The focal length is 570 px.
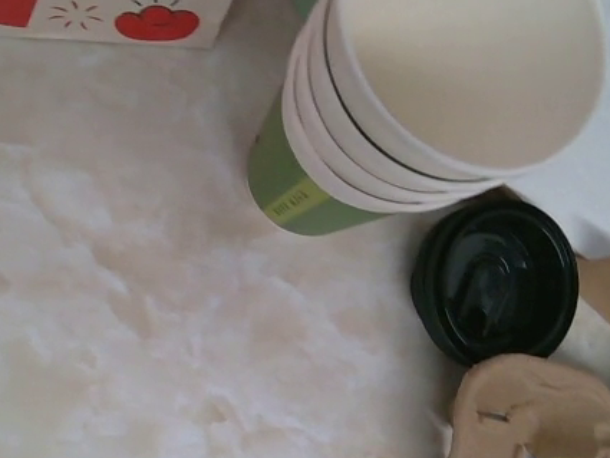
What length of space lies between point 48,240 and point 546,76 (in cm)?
21.7

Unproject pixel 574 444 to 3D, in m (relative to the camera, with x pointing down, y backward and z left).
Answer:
(0.117, -0.312, -0.145)

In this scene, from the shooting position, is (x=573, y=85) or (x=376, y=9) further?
(x=376, y=9)

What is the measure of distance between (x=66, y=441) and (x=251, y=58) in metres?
0.222

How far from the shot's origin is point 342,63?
0.521 ft

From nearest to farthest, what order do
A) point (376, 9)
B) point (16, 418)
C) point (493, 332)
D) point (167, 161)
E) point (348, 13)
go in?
point (348, 13) → point (376, 9) → point (16, 418) → point (167, 161) → point (493, 332)

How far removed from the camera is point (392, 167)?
0.173 meters

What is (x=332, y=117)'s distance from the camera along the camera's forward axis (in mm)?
177

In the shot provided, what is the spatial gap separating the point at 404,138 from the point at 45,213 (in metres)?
0.186

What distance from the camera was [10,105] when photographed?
26.9 cm

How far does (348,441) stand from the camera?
29.2 centimetres

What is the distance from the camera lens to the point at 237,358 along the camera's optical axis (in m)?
0.281

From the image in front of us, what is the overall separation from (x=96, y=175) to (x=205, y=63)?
0.284 ft

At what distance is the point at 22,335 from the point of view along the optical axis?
0.247 m

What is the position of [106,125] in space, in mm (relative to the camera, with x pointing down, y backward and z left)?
(-53, -283, 101)

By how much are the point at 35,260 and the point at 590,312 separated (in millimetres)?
324

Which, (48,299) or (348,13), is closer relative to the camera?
(348,13)

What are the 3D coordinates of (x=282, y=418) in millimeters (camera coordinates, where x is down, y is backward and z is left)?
(97, -282, 12)

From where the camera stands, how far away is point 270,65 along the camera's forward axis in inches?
12.72

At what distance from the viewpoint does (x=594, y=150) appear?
14.25 inches

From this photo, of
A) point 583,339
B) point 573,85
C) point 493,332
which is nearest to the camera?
point 573,85

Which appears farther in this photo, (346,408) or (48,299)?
(346,408)

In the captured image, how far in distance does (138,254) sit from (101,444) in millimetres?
93
